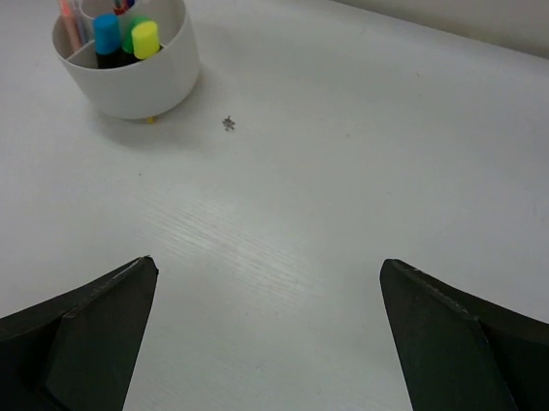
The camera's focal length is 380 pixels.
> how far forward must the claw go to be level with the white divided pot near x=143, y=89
About 0.279 m, forward only.
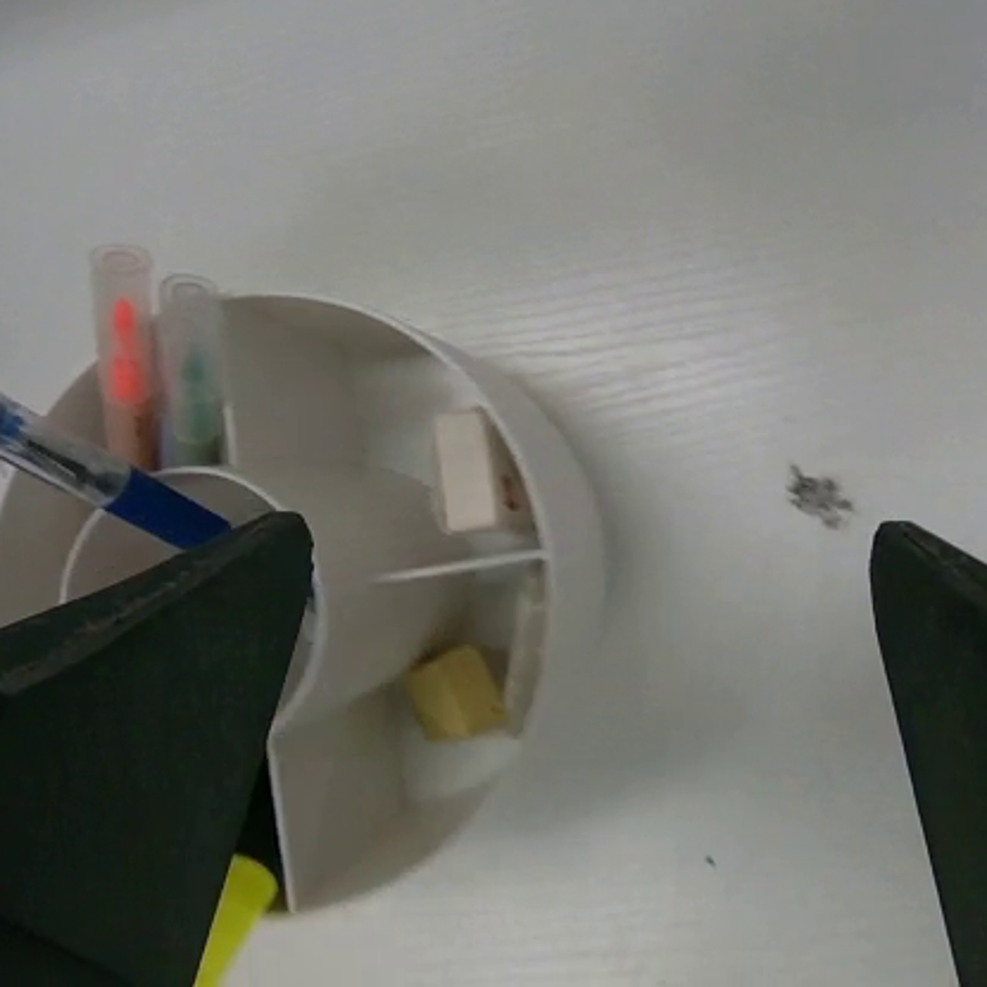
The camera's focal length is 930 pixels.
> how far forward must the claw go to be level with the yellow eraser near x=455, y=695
About 0.021 m, forward only.
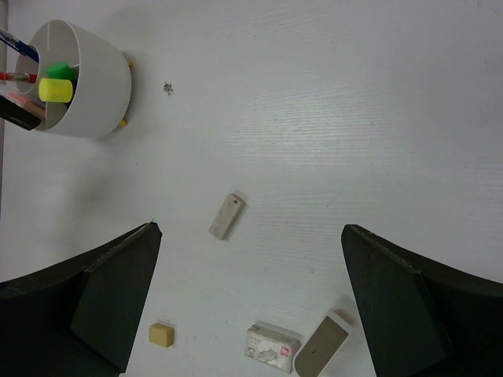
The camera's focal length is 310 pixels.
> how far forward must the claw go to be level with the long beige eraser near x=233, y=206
About 0.132 m, forward only.
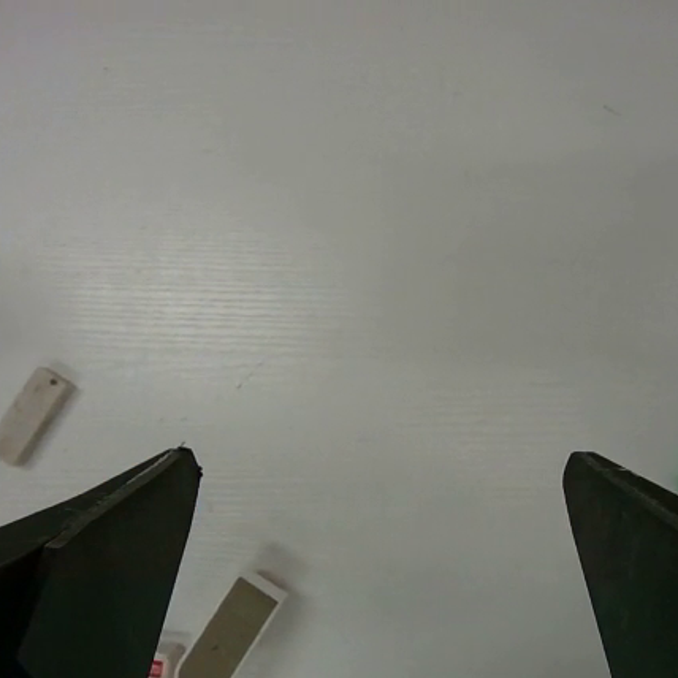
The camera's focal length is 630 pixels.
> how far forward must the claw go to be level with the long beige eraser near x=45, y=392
About 0.134 m, forward only.
